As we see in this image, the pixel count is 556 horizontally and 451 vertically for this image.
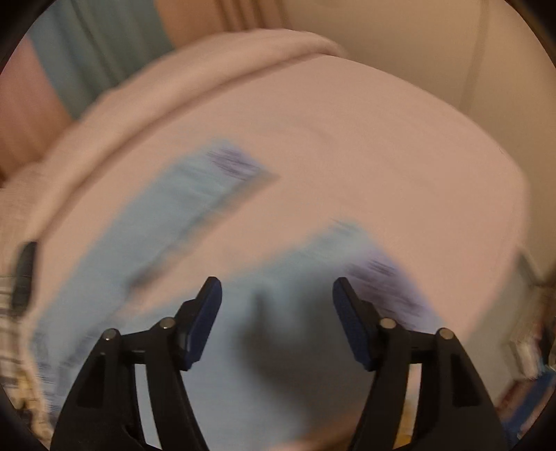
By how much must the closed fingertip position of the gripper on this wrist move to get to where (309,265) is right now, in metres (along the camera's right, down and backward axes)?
(0.028, -0.003, -0.059)

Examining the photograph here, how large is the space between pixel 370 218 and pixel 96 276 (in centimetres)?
38.5

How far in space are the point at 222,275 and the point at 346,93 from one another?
36.9 cm

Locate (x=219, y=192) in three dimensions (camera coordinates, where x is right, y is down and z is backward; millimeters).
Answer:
(-72, -44, -258)

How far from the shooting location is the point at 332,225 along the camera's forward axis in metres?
0.204

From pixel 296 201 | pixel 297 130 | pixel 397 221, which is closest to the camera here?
pixel 397 221

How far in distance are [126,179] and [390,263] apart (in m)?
0.455

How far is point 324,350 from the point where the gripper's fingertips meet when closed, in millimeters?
75

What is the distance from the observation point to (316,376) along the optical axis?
0.455 ft

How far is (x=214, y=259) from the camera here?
213mm

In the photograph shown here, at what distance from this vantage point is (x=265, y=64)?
1.416ft

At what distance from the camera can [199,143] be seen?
33.1 cm

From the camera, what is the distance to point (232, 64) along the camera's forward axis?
408 mm

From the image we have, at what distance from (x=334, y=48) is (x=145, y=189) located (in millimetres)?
632

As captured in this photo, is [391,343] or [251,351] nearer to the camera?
[391,343]

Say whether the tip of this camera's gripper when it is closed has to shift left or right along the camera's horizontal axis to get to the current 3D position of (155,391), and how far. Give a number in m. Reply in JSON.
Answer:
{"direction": "left", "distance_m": 0.037}

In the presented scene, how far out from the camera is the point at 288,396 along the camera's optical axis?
5.27 inches

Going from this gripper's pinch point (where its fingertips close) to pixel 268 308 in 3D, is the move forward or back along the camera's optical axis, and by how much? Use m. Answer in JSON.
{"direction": "forward", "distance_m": 0.047}

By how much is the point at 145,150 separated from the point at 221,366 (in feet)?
1.424

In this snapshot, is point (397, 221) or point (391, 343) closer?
point (391, 343)

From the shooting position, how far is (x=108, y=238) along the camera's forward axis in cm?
27.0

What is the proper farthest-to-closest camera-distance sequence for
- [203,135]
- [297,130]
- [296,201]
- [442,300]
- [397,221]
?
[203,135], [297,130], [296,201], [397,221], [442,300]

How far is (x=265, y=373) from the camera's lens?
14.8cm

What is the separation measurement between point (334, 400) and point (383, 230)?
6.32 inches

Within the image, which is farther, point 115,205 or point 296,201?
point 115,205

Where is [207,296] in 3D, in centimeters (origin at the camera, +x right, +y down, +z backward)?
(-3.4, 3.4, -9.7)

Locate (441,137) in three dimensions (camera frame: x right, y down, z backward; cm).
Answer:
(25.2, -13.9, -23.5)
